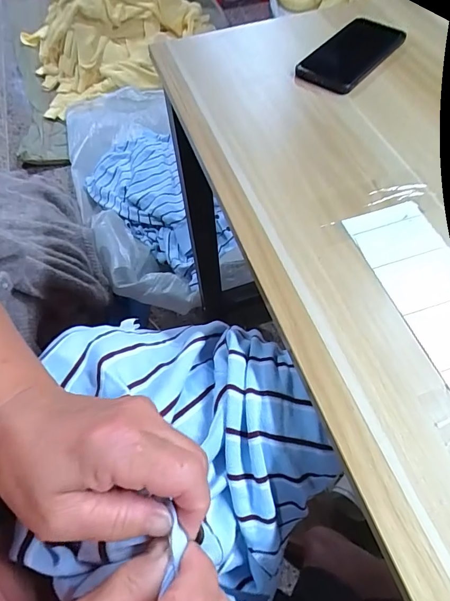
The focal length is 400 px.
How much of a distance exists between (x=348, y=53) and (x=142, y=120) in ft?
3.974

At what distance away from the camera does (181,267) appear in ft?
3.624

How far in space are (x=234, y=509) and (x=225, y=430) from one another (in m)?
0.062

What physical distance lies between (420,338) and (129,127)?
1514 mm

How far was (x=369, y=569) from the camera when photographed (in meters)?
0.546

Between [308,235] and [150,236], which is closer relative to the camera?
[308,235]

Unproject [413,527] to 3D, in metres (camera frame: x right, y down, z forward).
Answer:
(0.119, 0.143, 0.252)

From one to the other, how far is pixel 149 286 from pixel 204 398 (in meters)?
0.712

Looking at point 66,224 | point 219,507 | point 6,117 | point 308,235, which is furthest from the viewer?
point 6,117

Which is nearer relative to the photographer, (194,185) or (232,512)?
(232,512)

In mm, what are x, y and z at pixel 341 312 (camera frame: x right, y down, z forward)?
(97, 10, 332)

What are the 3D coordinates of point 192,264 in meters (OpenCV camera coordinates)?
(-0.089, -0.099, 1.092)

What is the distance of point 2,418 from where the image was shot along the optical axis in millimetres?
195

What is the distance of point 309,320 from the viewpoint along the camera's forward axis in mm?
328

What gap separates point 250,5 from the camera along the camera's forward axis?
208.1 cm

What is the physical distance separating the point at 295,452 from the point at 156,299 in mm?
778

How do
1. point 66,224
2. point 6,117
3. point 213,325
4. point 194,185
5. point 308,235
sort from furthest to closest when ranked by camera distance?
point 6,117 → point 66,224 → point 194,185 → point 213,325 → point 308,235

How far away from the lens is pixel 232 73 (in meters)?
0.495

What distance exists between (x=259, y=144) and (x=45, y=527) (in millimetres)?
413

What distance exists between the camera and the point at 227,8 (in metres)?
2.087

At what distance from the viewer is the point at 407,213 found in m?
0.382

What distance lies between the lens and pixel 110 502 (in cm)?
17.8
